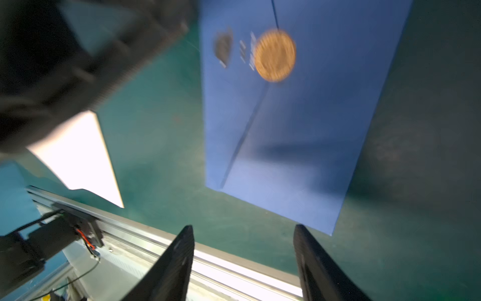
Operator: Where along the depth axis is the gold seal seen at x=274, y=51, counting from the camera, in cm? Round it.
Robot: Approximately 10 cm.
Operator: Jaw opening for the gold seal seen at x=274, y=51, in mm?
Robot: Approximately 26 mm.
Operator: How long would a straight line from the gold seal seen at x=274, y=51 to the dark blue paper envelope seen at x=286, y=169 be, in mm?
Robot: Approximately 75 mm.
